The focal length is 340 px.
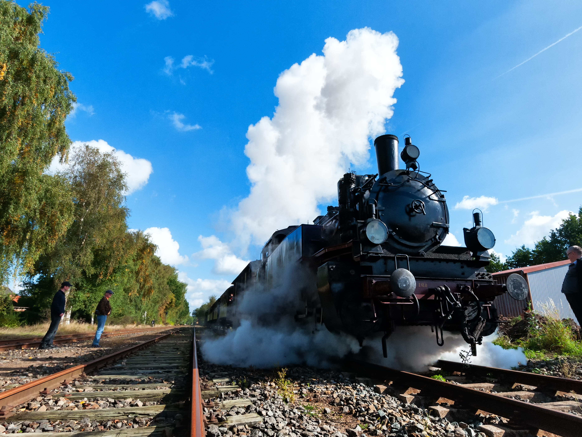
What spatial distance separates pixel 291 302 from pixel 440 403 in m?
3.47

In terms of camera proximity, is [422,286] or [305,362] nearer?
[422,286]

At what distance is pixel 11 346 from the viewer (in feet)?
25.3

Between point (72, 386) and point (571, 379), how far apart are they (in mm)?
5028

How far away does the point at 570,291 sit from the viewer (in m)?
5.25

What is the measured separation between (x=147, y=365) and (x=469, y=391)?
4.69m

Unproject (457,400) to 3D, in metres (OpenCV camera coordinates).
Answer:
(1.50, 1.64, 3.02)

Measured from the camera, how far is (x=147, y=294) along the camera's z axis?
2751 cm

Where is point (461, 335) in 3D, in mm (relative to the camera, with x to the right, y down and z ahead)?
(2625, 1805, 5171)

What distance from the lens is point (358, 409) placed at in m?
2.93

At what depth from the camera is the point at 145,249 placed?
2310 centimetres

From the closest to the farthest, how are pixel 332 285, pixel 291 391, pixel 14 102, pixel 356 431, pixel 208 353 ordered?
1. pixel 356 431
2. pixel 291 391
3. pixel 332 285
4. pixel 208 353
5. pixel 14 102

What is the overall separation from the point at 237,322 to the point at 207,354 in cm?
399

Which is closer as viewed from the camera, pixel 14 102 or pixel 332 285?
pixel 332 285

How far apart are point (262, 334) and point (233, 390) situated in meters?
2.98

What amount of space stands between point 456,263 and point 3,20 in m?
13.5

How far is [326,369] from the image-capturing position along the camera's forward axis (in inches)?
195

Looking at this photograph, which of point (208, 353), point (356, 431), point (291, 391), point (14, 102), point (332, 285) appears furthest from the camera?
point (14, 102)

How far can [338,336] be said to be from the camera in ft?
17.5

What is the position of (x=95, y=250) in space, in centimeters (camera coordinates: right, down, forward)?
(-1040, 173, 1869)

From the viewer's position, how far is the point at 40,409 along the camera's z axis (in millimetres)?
2906

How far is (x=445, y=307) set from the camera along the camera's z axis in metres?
4.27
